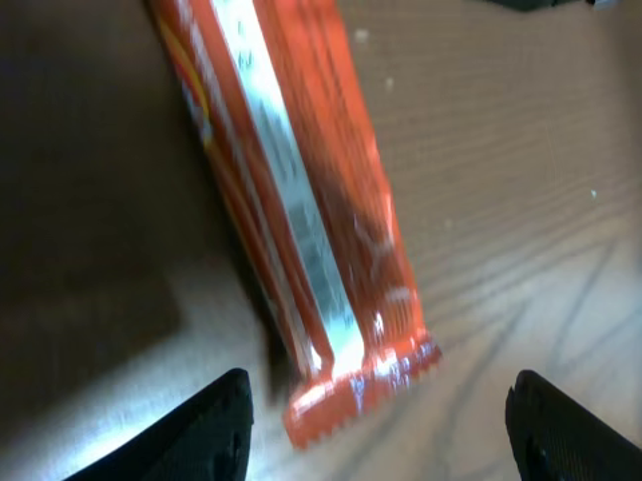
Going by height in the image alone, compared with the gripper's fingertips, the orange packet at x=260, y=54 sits higher.
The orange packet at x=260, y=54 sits 8 centimetres from the gripper's fingertips.
